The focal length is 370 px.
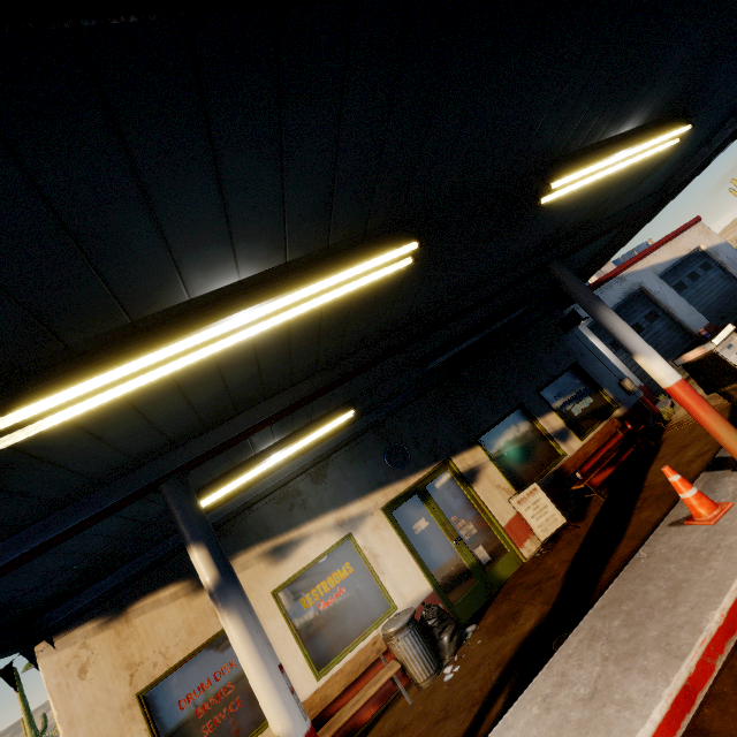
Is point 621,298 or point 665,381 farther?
point 621,298

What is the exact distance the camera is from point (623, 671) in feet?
11.2

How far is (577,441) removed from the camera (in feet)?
29.5

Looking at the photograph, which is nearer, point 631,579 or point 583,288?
point 631,579

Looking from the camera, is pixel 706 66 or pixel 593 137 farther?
pixel 706 66

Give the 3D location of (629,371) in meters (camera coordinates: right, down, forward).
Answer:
(8.11, 0.09, 11.45)

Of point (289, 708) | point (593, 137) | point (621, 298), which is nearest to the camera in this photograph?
point (289, 708)

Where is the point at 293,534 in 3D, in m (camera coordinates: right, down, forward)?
(-1.44, 3.18, 7.05)

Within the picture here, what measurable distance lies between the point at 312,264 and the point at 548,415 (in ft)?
27.7

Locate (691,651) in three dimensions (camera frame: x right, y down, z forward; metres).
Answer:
(2.76, 2.42, 3.15)

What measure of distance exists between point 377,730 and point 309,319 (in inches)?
255

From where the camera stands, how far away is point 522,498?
25.4ft

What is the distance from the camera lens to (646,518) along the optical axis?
5969mm

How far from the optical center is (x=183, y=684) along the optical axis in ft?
19.3

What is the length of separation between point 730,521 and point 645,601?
56.4 inches

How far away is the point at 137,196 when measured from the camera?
61.4 inches

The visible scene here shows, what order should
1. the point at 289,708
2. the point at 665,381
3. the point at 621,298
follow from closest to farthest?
the point at 289,708 → the point at 665,381 → the point at 621,298

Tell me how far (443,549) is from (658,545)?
12.3 ft

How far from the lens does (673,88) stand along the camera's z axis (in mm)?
3912

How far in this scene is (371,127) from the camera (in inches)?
78.5

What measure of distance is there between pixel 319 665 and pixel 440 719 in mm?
2291

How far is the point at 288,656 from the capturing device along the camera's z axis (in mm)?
6211

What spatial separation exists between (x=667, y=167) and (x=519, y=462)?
6307 millimetres
